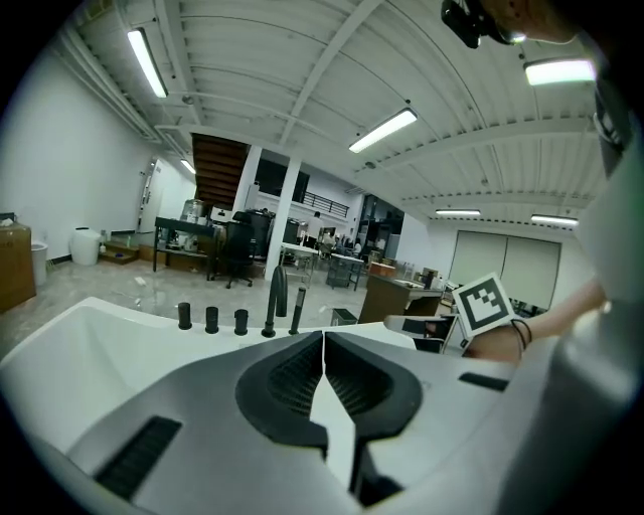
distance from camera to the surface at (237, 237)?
266.9 centimeters
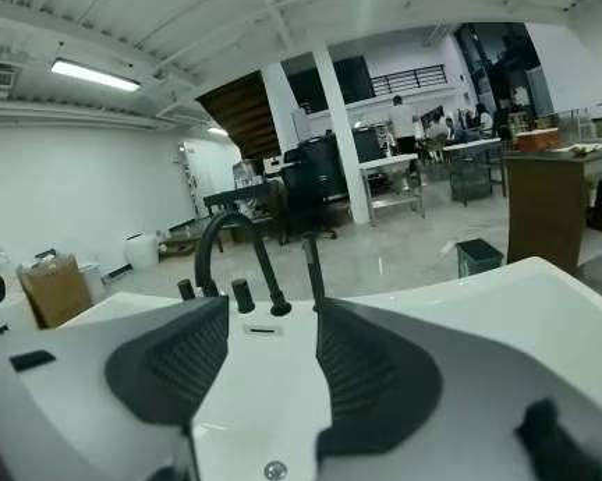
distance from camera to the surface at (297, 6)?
162.6 centimeters
